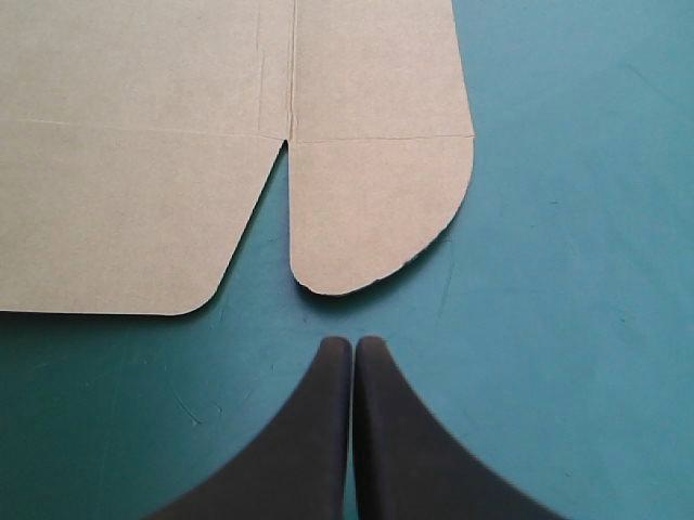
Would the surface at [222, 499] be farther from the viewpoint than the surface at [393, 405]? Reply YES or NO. NO
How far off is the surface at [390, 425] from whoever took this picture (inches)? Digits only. 3.2
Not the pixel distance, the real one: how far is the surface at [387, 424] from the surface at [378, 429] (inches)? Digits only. 0.1
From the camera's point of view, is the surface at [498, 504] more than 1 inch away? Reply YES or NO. YES
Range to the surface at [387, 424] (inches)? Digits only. 3.3
